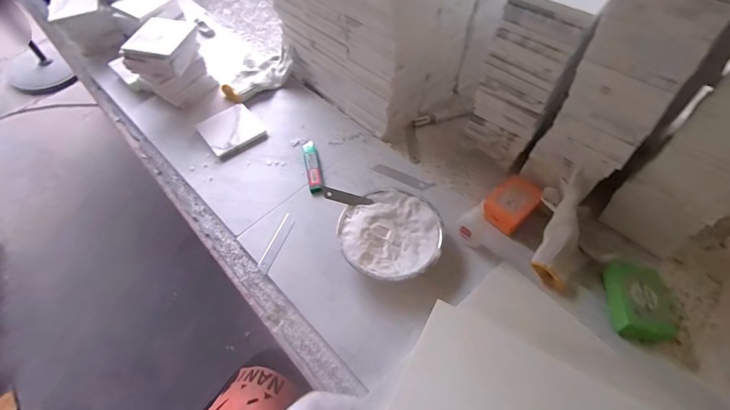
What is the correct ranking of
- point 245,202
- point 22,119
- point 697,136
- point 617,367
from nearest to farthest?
point 697,136 → point 617,367 → point 245,202 → point 22,119

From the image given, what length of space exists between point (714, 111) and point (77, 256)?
6.500 ft

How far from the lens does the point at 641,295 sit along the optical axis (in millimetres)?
474

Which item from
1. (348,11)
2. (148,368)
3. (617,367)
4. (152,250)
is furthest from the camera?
(152,250)

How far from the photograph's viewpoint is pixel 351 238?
52.0 cm

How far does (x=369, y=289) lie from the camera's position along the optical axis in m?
0.530

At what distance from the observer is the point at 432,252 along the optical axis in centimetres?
51.3

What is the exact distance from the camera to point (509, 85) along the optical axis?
0.522 m

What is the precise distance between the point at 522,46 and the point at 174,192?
0.601m

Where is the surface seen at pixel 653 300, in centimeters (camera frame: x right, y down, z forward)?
(37.0, 12.2, 46.9)

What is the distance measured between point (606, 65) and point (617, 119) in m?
0.070

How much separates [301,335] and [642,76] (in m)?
0.514

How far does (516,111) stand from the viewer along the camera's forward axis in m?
0.546

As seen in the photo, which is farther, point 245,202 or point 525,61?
point 245,202

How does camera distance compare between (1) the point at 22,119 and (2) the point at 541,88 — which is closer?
(2) the point at 541,88

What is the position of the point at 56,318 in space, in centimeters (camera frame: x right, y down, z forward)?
(-120.0, 44.1, 142.1)

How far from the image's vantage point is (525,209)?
554 millimetres

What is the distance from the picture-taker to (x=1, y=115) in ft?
6.591

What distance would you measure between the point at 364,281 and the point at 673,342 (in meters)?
0.407

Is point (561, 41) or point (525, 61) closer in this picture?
point (561, 41)

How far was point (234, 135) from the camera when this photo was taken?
0.685 meters

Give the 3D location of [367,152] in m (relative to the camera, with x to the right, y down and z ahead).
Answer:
(0.005, -0.096, 0.668)

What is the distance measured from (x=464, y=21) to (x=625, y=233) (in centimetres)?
43.5
